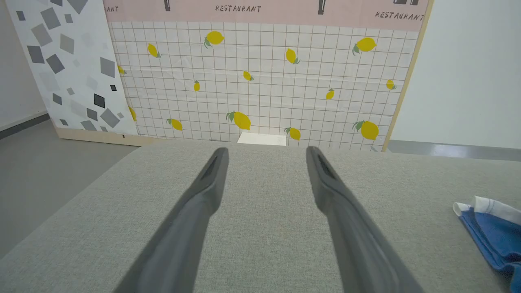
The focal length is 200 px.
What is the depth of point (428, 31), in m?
0.815
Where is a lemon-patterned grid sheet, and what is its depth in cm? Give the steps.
Pixel: (306, 80)
Edge pixels: (121, 76), (400, 91)
Span in pixels = √((400 - 121)² + (91 - 76)²) = 279 px
Actual span ≈ 121.9 cm
Depth = focal length × actual span / span in pixels = 200 × 121.9 / 279 = 87.4 cm
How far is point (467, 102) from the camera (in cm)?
93.2
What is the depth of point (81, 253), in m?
0.211
